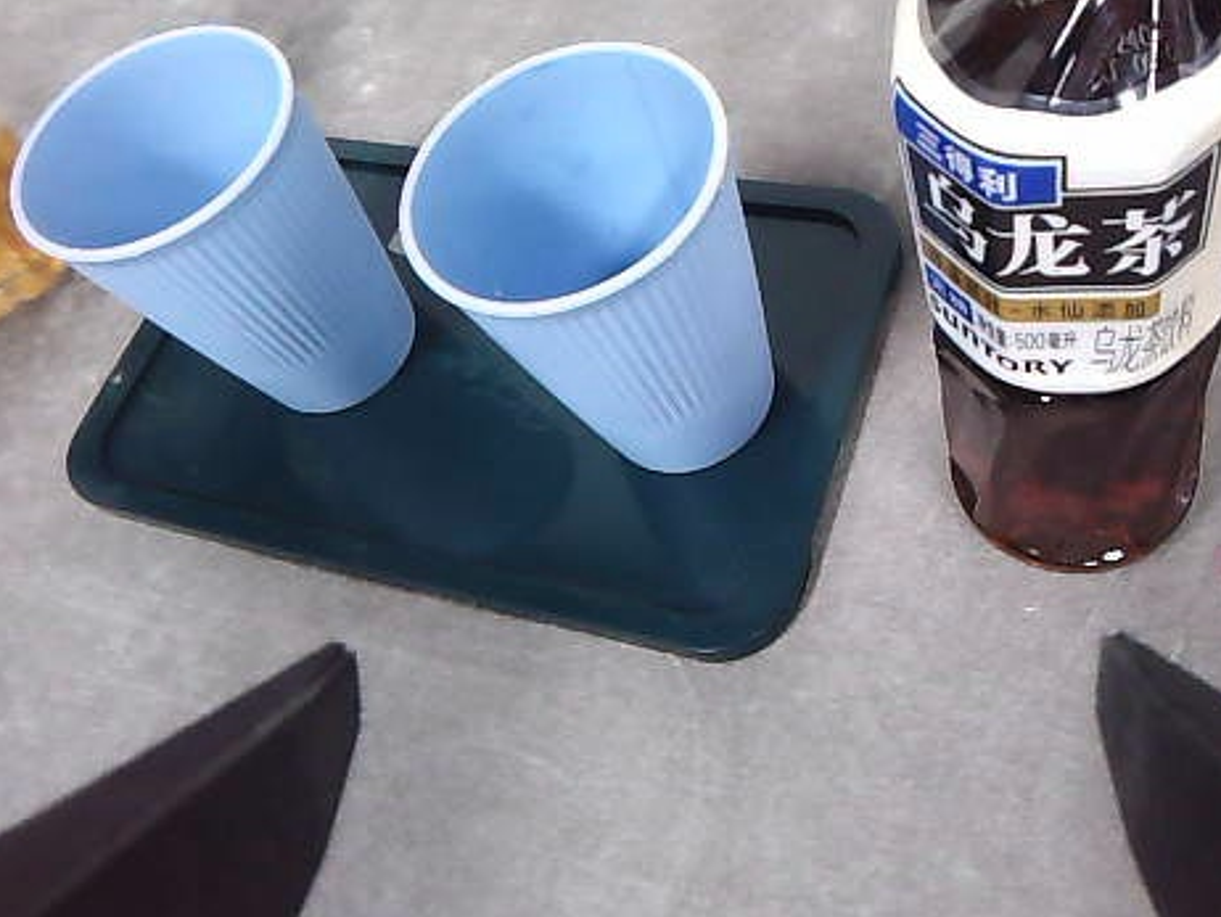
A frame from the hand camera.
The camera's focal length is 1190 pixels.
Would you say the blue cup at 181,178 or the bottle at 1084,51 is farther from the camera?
The blue cup.

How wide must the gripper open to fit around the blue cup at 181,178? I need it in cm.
7.4 centimetres.

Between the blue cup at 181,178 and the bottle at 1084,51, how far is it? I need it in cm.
29.3 centimetres.

